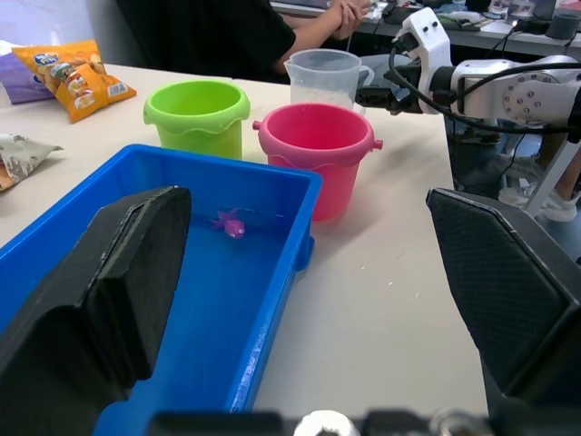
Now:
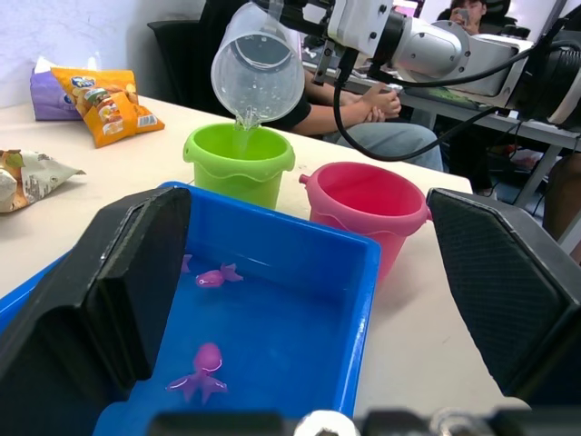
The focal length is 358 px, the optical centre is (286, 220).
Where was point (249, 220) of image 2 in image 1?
[204, 170]
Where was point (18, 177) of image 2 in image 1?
[0, 160]
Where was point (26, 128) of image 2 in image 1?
[5, 113]
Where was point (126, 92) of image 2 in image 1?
[91, 63]
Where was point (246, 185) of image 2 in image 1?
[204, 139]
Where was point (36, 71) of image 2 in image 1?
[1, 54]
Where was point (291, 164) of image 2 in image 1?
[247, 112]
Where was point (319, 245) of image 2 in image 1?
[269, 184]
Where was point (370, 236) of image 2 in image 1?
[317, 170]
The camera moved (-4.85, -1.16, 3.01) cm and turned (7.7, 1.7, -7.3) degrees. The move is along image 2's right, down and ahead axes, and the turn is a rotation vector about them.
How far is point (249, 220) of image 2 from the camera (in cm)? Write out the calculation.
Match in image 1: (204, 170)
Lens distortion: small
With the camera's turn undone = (204, 170) rotated by (-7.7, -1.7, 7.3) degrees = (198, 208)
Shift in x = 198 − 249 = -51 px
Pixels from centre = 198 − 286 = -88 px
Depth = (focal length × move right − pixels from centre × move ahead) ÷ shift = (358 × (-4.85) − (-88) × 3.01) ÷ (-51) = (-1736.3 − (-264.88)) ÷ (-51) = -1471.42 ÷ (-51) = 28.9 cm
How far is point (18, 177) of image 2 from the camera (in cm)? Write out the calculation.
Match in image 1: (0, 160)
Lens distortion: small
With the camera's turn undone = (0, 160) rotated by (-7.7, -1.7, 7.3) degrees = (-5, 171)
Shift in x = -5 − 18 = -23 px
Pixels from centre = -5 − 286 = -291 px
Depth = (focal length × move right − pixels from centre × move ahead) ÷ shift = (358 × (-4.85) − (-291) × 3.01) ÷ (-23) = (-1736.3 − (-875.91)) ÷ (-23) = -860.39 ÷ (-23) = 37.4 cm
